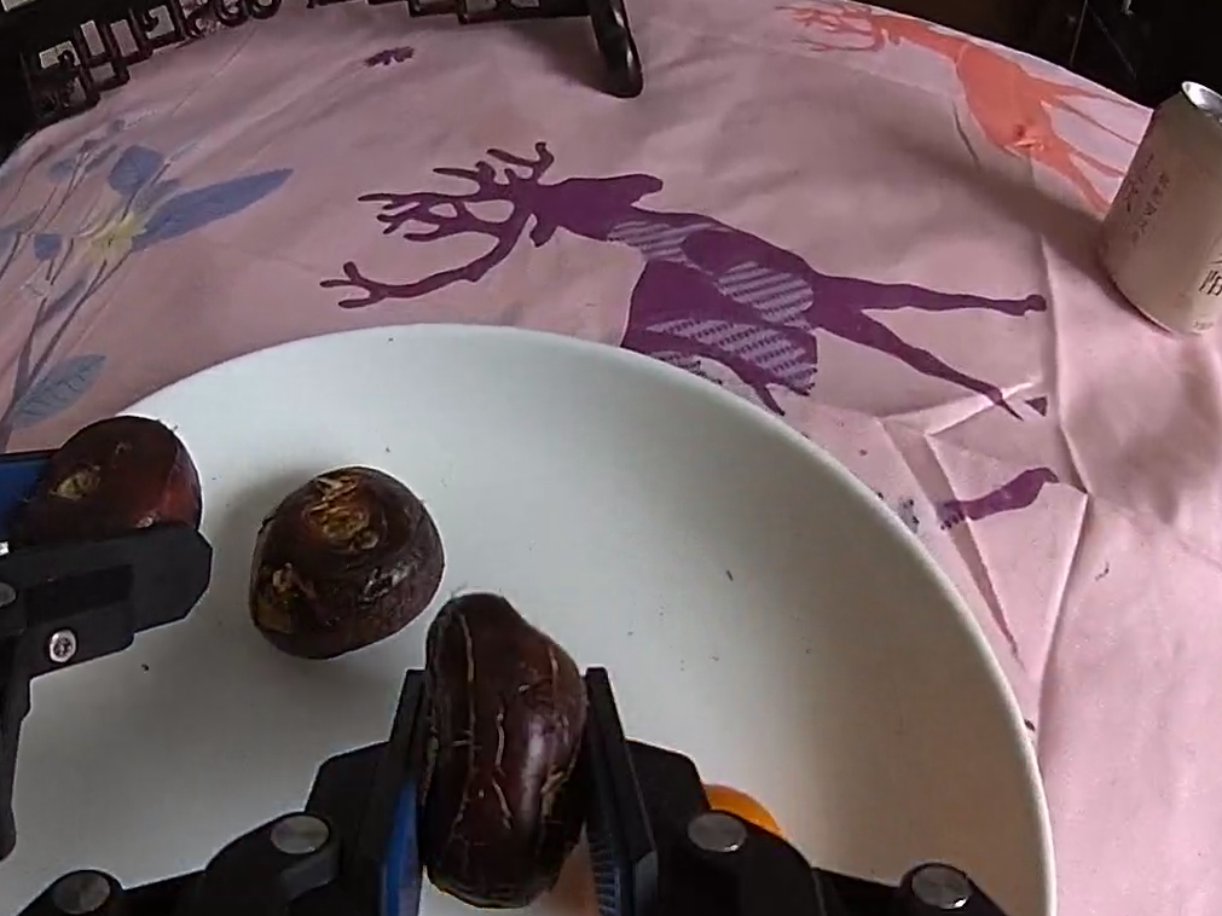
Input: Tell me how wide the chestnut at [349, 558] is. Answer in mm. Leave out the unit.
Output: 43
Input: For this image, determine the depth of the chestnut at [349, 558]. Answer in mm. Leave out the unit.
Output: 149
